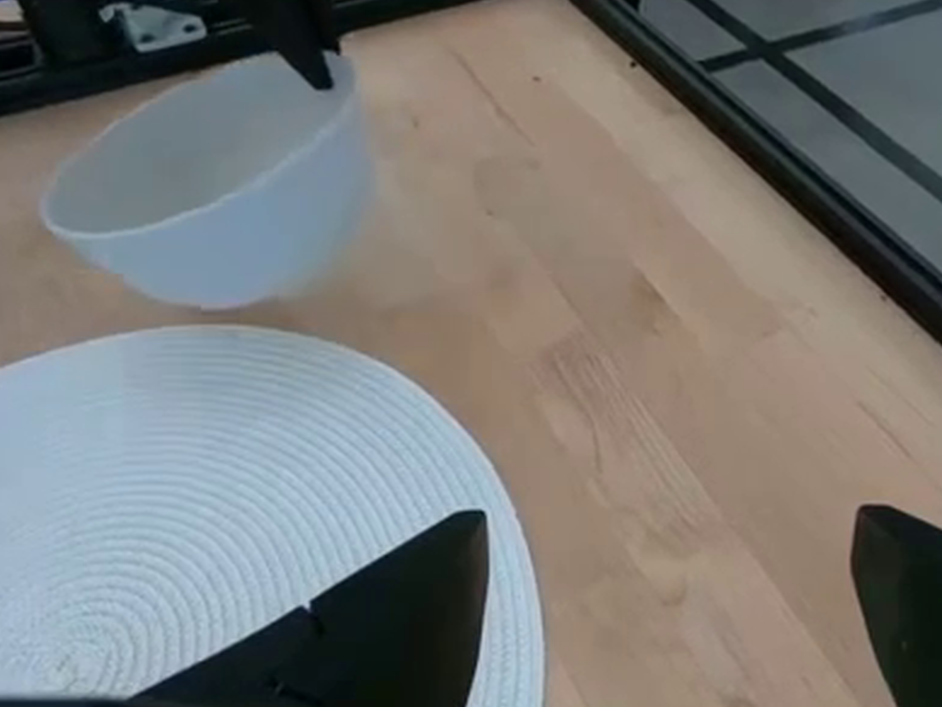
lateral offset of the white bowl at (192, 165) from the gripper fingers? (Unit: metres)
Just about 0.218 metres left.
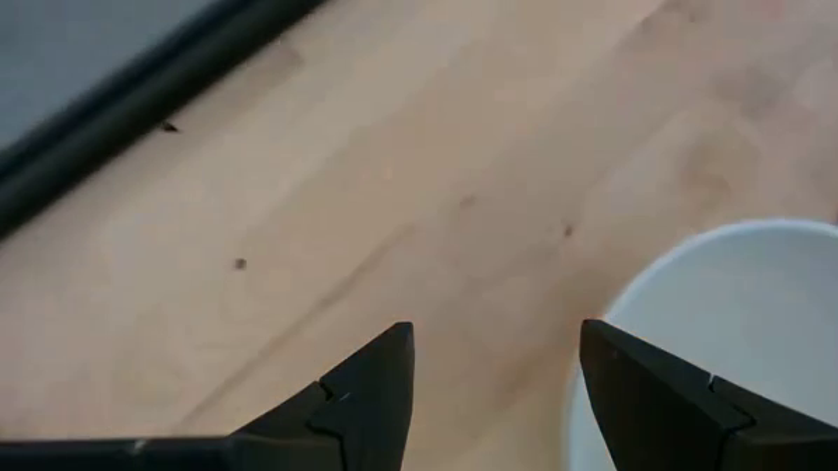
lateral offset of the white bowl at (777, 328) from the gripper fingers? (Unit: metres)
Just about 0.128 metres right.
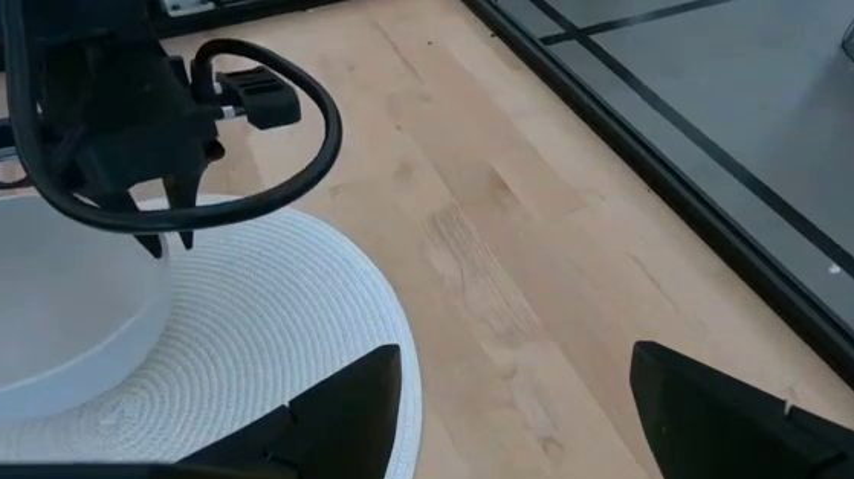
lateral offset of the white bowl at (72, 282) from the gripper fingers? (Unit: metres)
Just about 0.286 metres left.
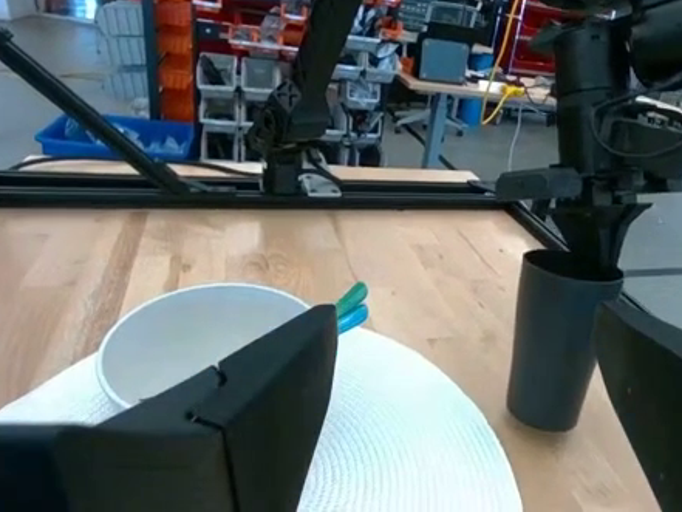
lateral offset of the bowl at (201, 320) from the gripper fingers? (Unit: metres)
Just about 0.179 metres left.
